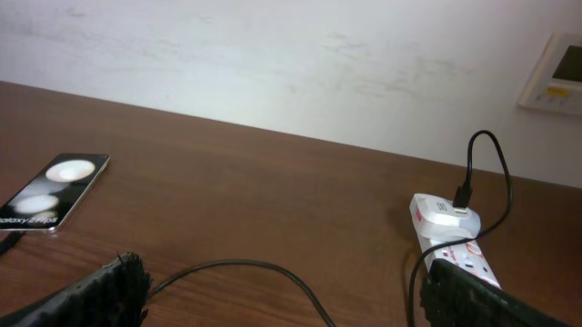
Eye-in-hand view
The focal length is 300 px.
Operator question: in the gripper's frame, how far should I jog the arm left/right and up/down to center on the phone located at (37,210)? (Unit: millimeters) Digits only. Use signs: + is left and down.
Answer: 289, 118
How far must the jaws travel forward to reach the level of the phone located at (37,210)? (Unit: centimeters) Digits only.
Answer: 20.8
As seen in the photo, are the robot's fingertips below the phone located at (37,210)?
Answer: yes
